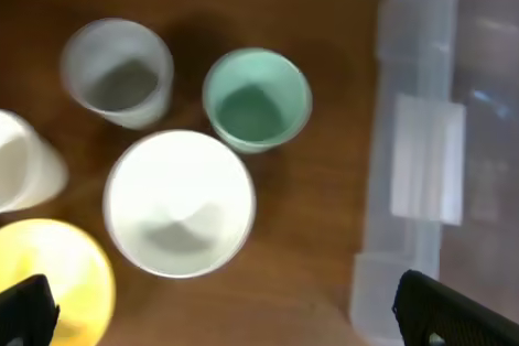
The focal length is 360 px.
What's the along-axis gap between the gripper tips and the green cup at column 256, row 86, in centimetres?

Along where the gripper points, the separation between its tips and the green cup at column 256, row 86 is 26.0 cm.

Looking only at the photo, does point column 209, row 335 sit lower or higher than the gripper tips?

In the photo, point column 209, row 335 appears lower than the gripper tips.

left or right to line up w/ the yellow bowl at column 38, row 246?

Relative to the gripper, the yellow bowl at column 38, row 246 is on the left.

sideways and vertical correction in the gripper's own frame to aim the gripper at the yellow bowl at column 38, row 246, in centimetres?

To center the yellow bowl at column 38, row 246 on the tool axis, the gripper moves 17.1 cm left and 13.2 cm down.

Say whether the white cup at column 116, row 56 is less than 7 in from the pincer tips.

No

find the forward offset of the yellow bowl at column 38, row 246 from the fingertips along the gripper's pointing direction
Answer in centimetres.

The fingertips would come level with the yellow bowl at column 38, row 246 after a forward move of 18.3 cm.

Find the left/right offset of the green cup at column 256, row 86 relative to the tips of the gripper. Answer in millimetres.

The lateral move that lines the hand up with the green cup at column 256, row 86 is 25 mm right.

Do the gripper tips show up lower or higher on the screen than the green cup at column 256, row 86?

In the camera image, the gripper tips appear lower than the green cup at column 256, row 86.

